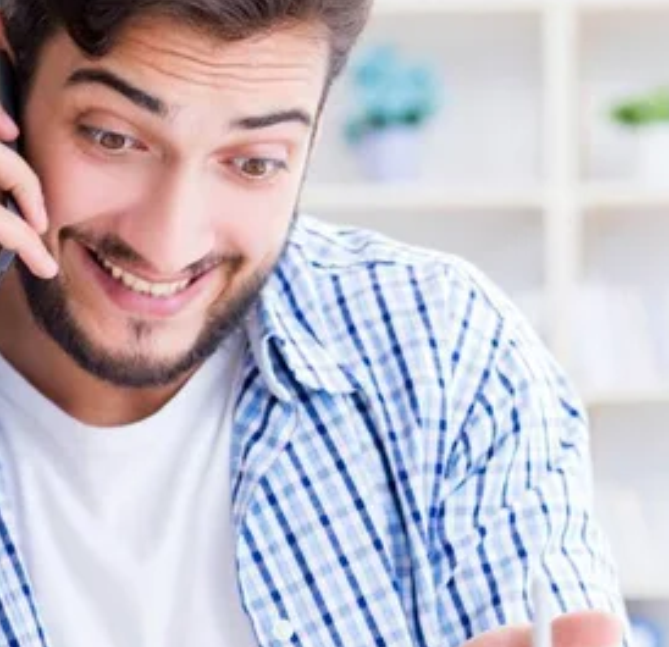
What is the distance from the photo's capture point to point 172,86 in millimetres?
1411

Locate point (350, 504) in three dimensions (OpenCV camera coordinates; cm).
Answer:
(1, 13, 149)

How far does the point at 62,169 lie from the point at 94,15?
11cm

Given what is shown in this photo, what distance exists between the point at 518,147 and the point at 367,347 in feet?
9.22

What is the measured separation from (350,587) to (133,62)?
0.38 m

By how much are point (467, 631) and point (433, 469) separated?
0.12 metres

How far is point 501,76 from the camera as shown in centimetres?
430

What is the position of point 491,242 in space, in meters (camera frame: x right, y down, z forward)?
(0.31, -0.16, 4.26)

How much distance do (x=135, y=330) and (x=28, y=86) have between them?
0.62 ft

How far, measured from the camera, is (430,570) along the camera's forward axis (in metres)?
1.47

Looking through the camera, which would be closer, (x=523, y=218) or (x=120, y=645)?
(x=120, y=645)

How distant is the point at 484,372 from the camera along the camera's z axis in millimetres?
1520

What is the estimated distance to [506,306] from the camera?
1598mm

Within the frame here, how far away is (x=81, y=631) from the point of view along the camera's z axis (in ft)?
4.81

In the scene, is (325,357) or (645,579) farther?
(645,579)

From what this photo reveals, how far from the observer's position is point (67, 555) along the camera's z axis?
149 cm

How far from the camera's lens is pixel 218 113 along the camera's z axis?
142 centimetres

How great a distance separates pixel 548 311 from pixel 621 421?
358 millimetres

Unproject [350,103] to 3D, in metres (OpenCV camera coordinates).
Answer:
(0.03, -0.43, 4.25)

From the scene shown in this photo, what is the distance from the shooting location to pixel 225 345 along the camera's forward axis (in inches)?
62.1

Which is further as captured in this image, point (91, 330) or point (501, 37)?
point (501, 37)
